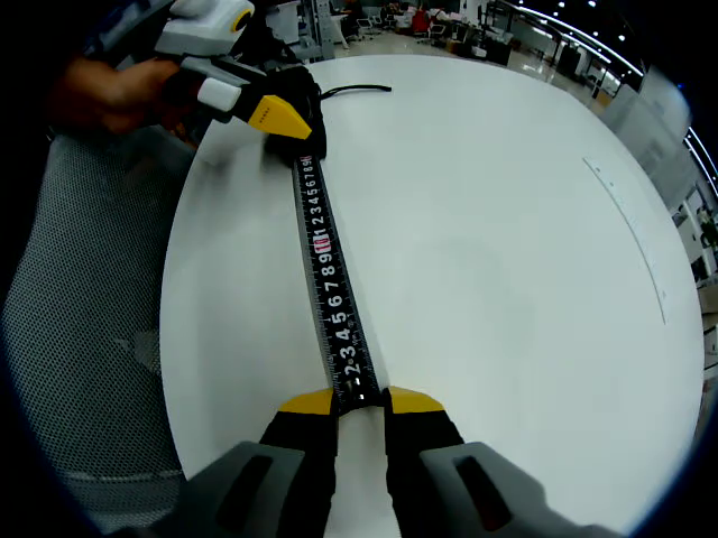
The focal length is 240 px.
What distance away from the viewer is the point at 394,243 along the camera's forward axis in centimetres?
16.6

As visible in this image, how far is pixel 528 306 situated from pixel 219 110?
27.8 cm

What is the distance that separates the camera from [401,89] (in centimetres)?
27.8

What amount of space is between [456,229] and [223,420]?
22.0 cm

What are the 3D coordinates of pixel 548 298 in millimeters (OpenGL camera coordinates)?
(145, -18, -145)

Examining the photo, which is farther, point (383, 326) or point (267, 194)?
point (267, 194)

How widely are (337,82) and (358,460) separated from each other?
476 mm

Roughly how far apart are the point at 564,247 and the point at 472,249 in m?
0.108

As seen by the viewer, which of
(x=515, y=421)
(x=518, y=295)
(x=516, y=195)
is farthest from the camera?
(x=516, y=195)

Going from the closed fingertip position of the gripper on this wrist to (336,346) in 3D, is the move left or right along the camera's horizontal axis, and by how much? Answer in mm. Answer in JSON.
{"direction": "left", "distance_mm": 19}

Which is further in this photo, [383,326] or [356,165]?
[356,165]

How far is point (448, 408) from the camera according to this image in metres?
0.121

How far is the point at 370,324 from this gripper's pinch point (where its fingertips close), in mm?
37

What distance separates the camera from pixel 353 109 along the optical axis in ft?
0.814

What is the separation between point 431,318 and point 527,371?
0.272ft

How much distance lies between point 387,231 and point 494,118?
0.892ft

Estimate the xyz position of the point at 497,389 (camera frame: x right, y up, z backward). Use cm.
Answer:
(8.7, -7.3, -12.3)

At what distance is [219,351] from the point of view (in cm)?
13.8

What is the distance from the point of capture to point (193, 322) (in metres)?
0.146

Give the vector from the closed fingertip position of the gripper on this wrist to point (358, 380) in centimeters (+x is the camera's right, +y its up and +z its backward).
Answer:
(-0.7, 0.8, 1.2)

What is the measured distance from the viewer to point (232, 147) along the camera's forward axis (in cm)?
23.2

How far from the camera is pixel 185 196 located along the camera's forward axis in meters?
0.203

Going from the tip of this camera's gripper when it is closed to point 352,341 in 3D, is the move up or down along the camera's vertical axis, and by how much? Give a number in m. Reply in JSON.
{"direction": "up", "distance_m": 0.027}

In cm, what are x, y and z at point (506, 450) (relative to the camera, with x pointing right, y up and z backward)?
(9.6, -11.7, -10.5)

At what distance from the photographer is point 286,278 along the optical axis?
0.518 ft

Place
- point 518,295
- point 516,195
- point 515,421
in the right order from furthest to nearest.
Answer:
point 516,195, point 518,295, point 515,421
